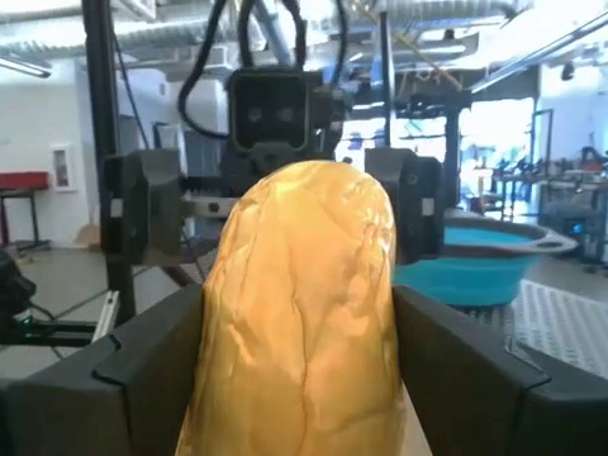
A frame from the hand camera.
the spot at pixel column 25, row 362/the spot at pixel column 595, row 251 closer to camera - The spot at pixel column 25, row 362.
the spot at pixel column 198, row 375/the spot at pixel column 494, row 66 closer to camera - The spot at pixel column 198, row 375.
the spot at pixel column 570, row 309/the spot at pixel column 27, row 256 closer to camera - The spot at pixel column 570, row 309.
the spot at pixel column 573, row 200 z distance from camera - 4.70m.
